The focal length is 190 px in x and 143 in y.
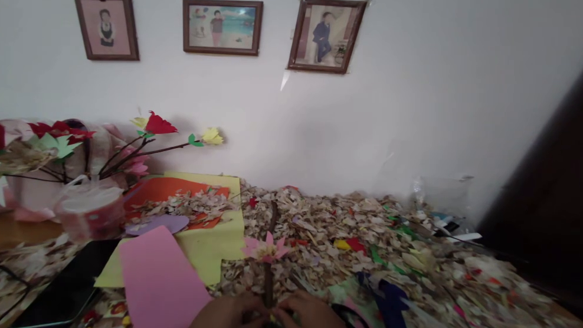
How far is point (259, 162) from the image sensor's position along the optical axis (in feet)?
1.987

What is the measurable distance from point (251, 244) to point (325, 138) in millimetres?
411

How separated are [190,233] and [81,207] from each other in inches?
8.33

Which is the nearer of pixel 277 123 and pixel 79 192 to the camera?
pixel 79 192

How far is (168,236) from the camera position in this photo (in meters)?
0.369

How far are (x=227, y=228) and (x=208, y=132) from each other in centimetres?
33.4

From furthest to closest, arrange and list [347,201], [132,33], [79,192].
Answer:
[347,201] > [132,33] > [79,192]

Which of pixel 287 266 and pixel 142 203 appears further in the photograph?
pixel 142 203

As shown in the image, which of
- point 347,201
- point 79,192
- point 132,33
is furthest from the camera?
point 347,201

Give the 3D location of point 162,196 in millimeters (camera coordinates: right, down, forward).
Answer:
(-381, 128, 518)

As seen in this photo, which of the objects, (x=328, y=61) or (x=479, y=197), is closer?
(x=328, y=61)

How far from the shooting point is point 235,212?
51.6 centimetres

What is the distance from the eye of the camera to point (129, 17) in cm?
34.9

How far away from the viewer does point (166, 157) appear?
1.785 ft

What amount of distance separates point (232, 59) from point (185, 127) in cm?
29.3

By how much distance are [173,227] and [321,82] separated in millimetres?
592

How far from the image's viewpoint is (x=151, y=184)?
542mm

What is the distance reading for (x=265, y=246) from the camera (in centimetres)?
41.5

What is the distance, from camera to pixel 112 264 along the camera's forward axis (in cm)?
30.8

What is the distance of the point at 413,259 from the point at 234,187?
1.537 feet

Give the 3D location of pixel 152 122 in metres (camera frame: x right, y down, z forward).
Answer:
(-0.336, -0.130, 0.392)

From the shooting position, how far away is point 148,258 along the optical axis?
33.1cm

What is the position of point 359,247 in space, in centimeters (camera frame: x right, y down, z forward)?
(14.7, 24.5, 50.1)
